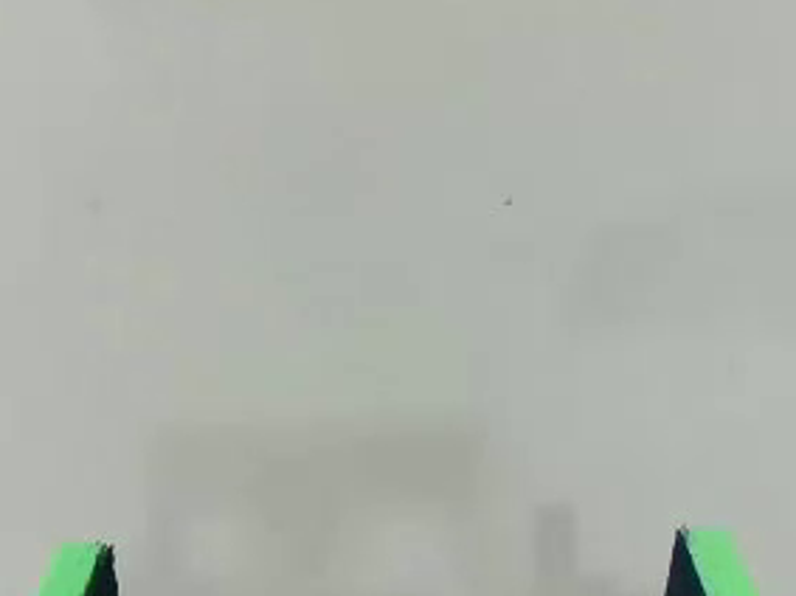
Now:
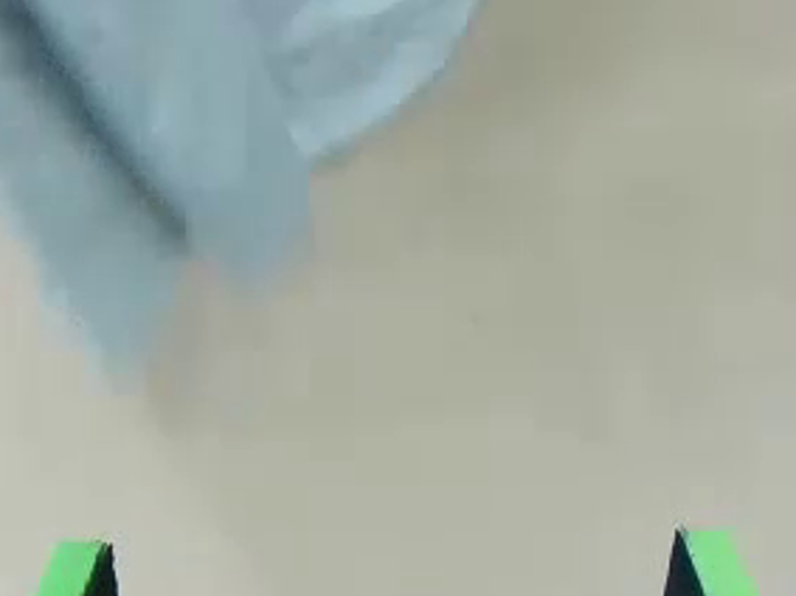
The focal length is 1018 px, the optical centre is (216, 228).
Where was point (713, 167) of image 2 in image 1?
out of view
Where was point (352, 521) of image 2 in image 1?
[275, 577]
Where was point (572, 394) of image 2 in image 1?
[699, 358]
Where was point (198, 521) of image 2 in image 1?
out of view
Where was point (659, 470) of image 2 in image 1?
out of view
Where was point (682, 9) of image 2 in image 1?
out of view
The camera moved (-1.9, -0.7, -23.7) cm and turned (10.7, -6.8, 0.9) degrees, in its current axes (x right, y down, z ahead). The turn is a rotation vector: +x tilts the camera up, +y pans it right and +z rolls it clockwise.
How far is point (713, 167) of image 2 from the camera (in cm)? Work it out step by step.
Same point in image 1: out of view, so can't triangulate
Estimated depth ≈ 44.1 cm
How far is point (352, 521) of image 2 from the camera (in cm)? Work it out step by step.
Same point in image 1: (275, 577)
Lens distortion: too large to triangulate
Estimated depth ≈ 45.5 cm
